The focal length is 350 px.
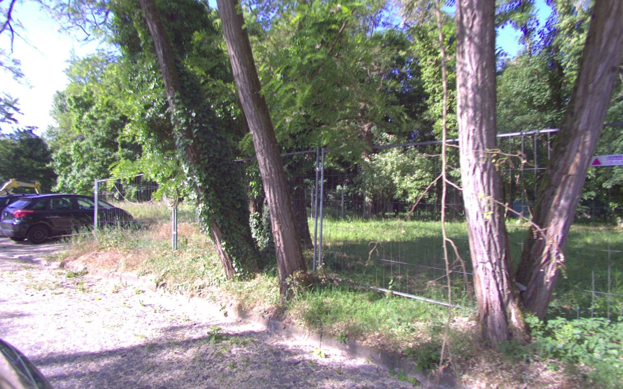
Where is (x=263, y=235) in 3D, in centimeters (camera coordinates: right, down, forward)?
(-92, 76, 656)

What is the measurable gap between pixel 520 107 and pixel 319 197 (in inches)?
798

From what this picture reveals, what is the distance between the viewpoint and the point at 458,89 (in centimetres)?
270

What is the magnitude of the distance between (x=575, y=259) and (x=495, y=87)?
634 centimetres

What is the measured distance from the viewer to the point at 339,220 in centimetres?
1850

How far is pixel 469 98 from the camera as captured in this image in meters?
2.63

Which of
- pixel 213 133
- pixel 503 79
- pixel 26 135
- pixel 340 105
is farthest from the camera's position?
pixel 26 135

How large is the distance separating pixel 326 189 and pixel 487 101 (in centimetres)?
275

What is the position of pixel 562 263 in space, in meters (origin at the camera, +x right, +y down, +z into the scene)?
(4.70, 1.26, 6.67)

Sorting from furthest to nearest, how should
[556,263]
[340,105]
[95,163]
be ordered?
[95,163] → [556,263] → [340,105]

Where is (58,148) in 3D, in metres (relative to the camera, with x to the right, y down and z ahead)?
(-33.71, -5.97, 44.83)

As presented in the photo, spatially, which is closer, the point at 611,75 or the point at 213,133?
the point at 611,75

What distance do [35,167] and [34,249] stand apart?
44.2m

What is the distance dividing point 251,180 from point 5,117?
178 feet

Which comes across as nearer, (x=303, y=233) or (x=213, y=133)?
(x=213, y=133)

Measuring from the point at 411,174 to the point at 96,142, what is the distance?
2951 centimetres

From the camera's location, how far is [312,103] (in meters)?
3.56

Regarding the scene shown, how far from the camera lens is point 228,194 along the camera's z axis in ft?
17.2

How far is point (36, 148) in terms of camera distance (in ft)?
155

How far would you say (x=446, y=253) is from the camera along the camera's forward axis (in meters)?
7.83

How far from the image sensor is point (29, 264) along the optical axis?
8.03m

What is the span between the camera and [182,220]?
39.9ft
